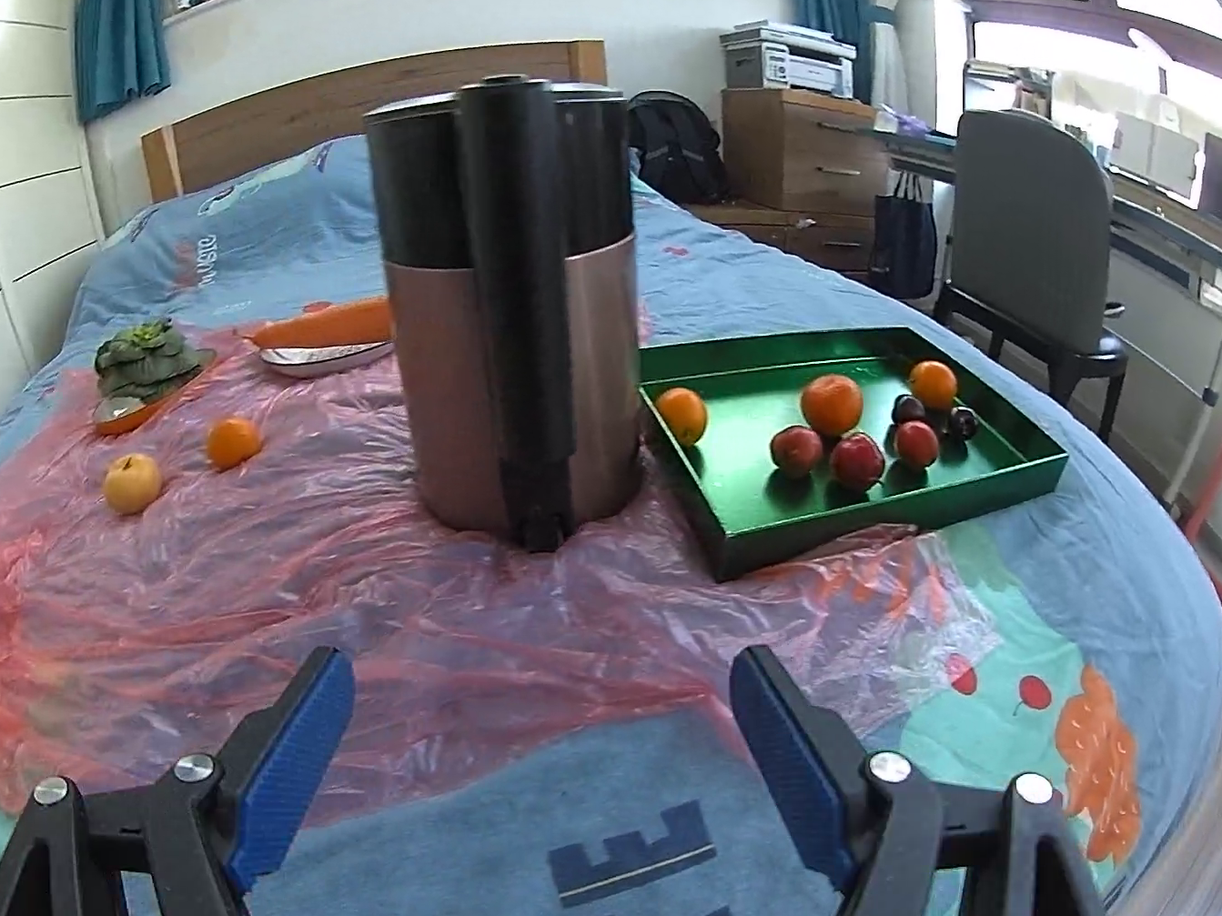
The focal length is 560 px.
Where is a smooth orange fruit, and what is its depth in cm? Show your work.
Location: (681, 409)
Edges: (669, 389), (701, 437)
Apparent size = sqrt((701 - 669)^2 + (437 - 389)^2) = 58 px
True size ≈ 3.7 cm
Distance = focal length * true size / apparent size = 560 * 3.7 / 58 = 35.7 cm
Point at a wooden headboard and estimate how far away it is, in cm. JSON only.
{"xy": [201, 150], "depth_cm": 131.6}
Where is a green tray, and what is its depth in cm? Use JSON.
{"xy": [747, 372], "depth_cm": 44.2}
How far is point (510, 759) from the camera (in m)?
0.205
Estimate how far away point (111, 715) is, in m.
0.217
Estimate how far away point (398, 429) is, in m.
0.404
